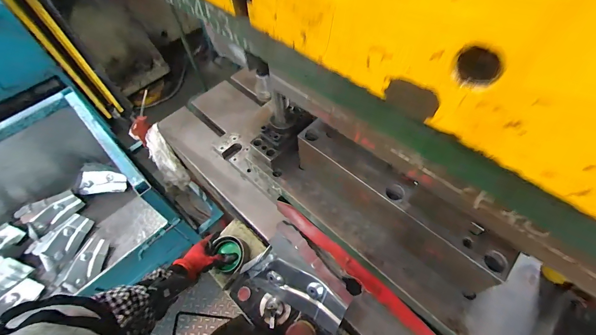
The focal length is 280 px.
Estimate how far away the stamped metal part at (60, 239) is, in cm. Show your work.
Edge pixels: (92, 220), (44, 268)
Real size ≈ 26.3 cm
Size in pixels = √((92 - 44)² + (268 - 220)²) = 68 px
Distance from the camera = focal length × real size / size in pixels = 280 × 26.3 / 68 = 108.3 cm
